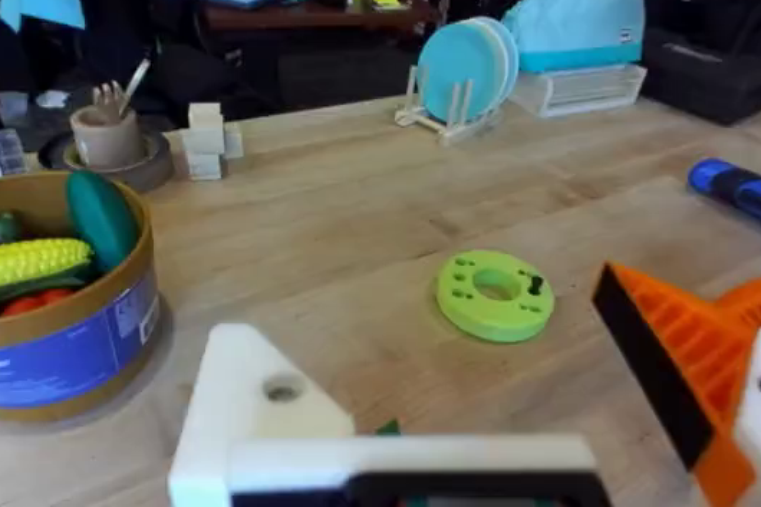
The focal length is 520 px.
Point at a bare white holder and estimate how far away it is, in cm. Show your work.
Location: (457, 128)
Edges: (439, 142), (458, 83)
Size in the image = √((458 − 439)² + (142 − 83)²) = 62 px
True size ≈ 7.3 cm
Depth = focal length × true size ÷ size in the image = 520 × 7.3 ÷ 62 = 61.2 cm
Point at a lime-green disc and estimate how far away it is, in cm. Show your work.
Location: (496, 299)
Edges: (438, 277), (549, 315)
Size in the image = √((549 − 438)² + (315 − 277)²) = 117 px
True size ≈ 8.7 cm
Depth = focal length × true size ÷ size in the image = 520 × 8.7 ÷ 117 = 38.7 cm
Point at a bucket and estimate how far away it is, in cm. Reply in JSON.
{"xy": [39, 364], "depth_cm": 26.9}
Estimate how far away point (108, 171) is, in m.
0.50
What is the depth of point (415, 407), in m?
0.34
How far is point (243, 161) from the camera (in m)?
0.58
